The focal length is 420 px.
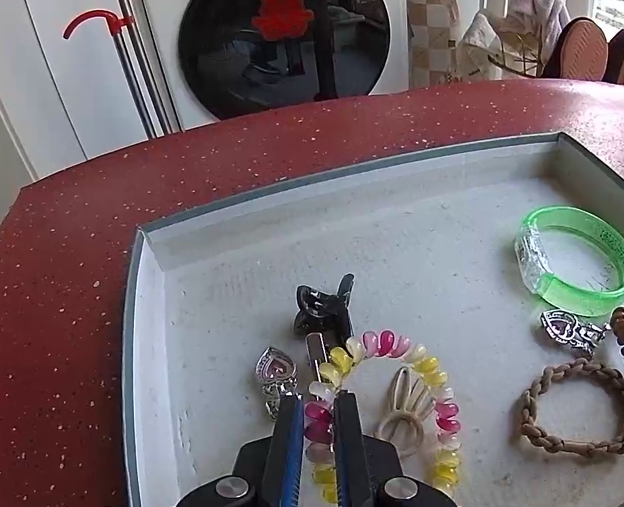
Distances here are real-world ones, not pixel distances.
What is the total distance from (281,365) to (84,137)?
1.000 metres

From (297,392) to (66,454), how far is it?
0.122 m

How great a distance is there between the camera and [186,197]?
0.989ft

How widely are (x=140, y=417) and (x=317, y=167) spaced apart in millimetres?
216

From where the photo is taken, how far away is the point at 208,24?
2.648ft

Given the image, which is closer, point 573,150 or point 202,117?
point 573,150

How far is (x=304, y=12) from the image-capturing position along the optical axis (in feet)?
2.716

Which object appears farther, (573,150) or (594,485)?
(573,150)

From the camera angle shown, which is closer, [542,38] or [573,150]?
[573,150]

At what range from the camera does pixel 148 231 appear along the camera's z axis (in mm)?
221

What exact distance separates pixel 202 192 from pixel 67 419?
0.611ft

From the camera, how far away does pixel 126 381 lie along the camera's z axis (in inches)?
5.84

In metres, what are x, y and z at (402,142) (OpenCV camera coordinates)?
(0.071, -0.090, 0.320)

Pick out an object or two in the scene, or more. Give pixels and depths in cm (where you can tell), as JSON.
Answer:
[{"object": "heart pendant", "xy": [565, 326], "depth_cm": 16.7}, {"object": "braided brown bracelet", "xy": [579, 413]}, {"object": "grey tray", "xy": [249, 258], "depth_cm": 23.5}, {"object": "green bangle", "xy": [579, 264]}]

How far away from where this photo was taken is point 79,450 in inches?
6.39

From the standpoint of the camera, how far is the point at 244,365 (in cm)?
18.5

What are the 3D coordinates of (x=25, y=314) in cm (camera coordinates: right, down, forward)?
(-20.1, 3.6, 23.8)

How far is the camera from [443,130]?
0.331m
